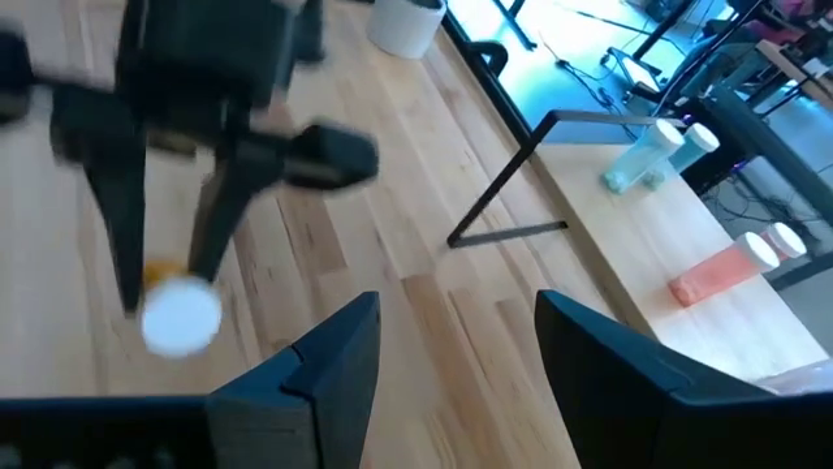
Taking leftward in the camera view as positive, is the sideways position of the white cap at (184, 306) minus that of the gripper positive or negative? positive
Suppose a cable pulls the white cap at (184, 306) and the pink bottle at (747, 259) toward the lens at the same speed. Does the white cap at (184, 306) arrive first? yes
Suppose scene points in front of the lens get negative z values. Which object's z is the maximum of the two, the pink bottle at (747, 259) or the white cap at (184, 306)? the white cap
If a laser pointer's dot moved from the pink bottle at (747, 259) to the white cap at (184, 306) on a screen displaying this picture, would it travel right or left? left
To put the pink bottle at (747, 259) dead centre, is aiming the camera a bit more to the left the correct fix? no
